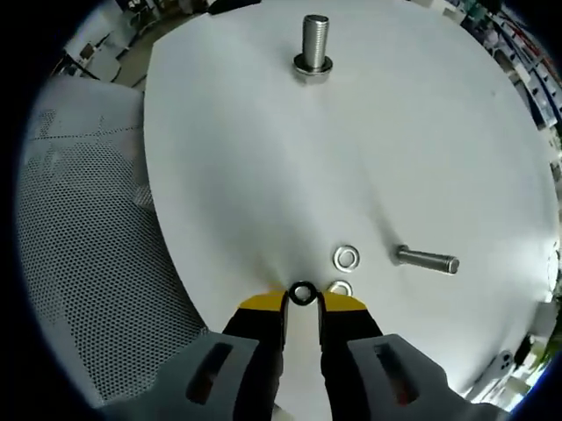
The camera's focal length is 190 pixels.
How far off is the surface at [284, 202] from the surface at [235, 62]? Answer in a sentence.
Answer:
The actual distance between the surface at [235, 62] and the surface at [284, 202] is close to 0.171 m.
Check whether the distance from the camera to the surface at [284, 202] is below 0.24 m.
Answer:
yes
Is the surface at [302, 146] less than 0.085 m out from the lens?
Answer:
no
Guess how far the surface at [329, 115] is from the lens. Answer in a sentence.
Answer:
Relative to the camera, the surface at [329, 115] sits at a depth of 0.140 m.
